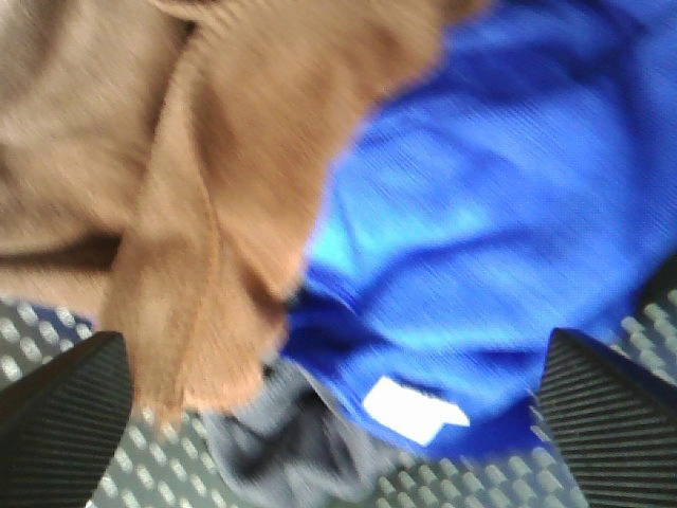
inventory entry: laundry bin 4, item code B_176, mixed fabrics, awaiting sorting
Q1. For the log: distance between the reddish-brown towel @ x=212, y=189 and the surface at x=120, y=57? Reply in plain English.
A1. The reddish-brown towel @ x=212, y=189 and the surface at x=120, y=57 are 4.4 cm apart.

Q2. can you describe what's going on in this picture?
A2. a few crumpled pieces of fabric are piled together on a dark surface covered in pale flecks or holes. there's a brown one on the left, a bright blue one with a white tag on the right, and a smaller grey one near the bottom. dark ridged gripper fingers poke in from both lower corners.

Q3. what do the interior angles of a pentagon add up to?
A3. 540 degrees

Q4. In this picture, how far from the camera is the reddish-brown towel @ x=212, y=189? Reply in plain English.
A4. The distance between the camera and the reddish-brown towel @ x=212, y=189 comes out to 14.5 cm.

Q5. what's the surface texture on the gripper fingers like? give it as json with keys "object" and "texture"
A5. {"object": "gripper fingers", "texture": "ridged"}

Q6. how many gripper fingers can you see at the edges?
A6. two

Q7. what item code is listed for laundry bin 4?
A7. the item code listed for laundry bin 4 is B_176.

